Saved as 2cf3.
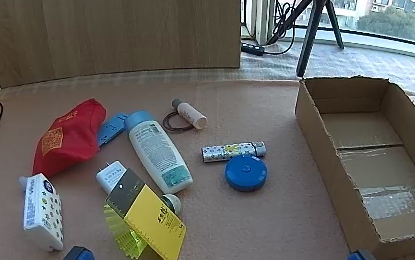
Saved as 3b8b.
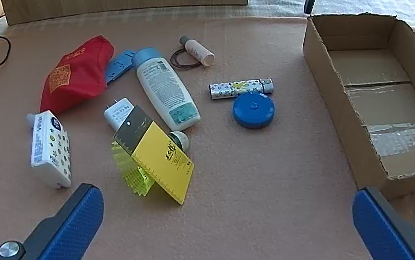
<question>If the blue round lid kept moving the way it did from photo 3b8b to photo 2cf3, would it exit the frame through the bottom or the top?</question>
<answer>The bottom</answer>
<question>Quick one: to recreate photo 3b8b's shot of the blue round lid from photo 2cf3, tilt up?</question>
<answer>No</answer>
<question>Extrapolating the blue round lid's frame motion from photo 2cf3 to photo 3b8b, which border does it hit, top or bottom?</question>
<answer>Top</answer>
